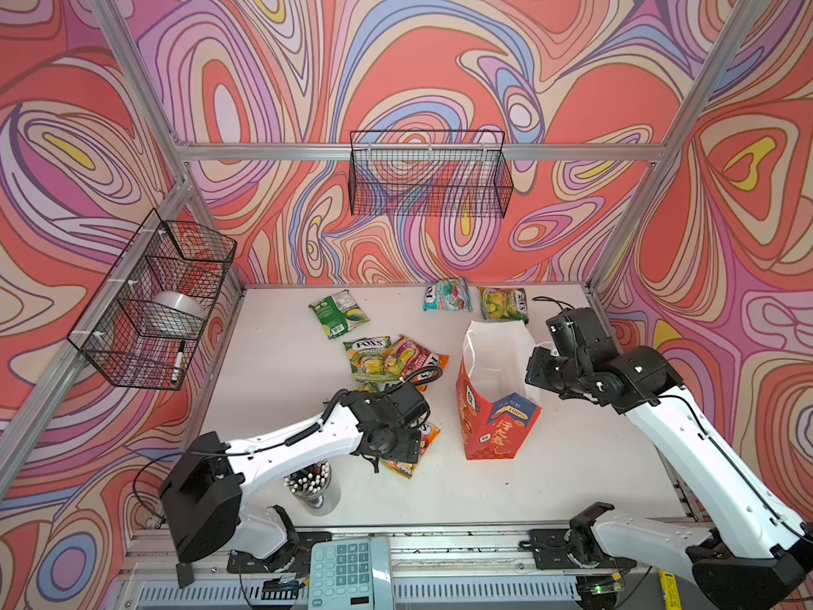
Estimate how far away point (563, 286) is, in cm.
126.8
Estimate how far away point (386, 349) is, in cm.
103.9
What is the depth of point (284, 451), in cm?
46.8
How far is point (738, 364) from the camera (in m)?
0.736
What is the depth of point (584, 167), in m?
0.985
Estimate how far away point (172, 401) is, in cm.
90.9
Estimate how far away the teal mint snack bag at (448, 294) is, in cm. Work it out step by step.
Edge pixels: (424, 294), (471, 294)
Real size ≈ 15.3 cm
Apparent size = 471 − 424 = 47 px
Focal length ≈ 370 px
Distance = focal length × real size ÷ apparent size = 370 × 15.3 ÷ 47 = 120.4 cm
